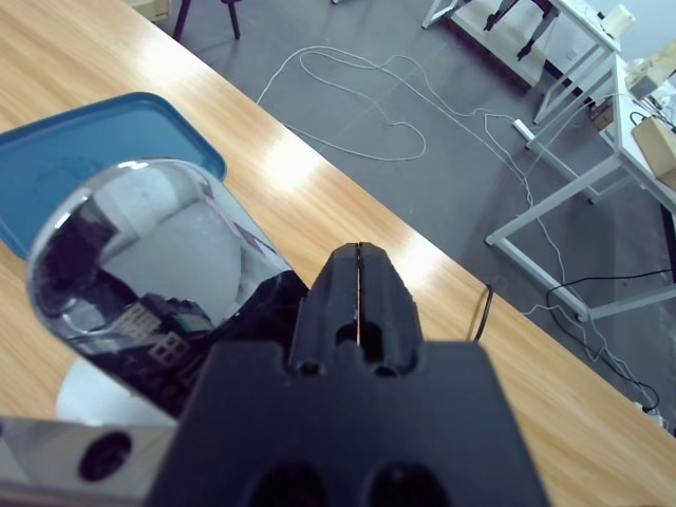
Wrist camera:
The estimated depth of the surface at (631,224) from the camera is 2.63 meters.
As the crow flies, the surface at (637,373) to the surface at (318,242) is 2.29 meters.
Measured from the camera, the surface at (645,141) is 1.19 meters away.
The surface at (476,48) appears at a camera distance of 3.00 meters.
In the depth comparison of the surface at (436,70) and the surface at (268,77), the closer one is the surface at (268,77).
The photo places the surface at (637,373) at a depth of 1.78 meters.
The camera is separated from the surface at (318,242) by 0.43 meters.
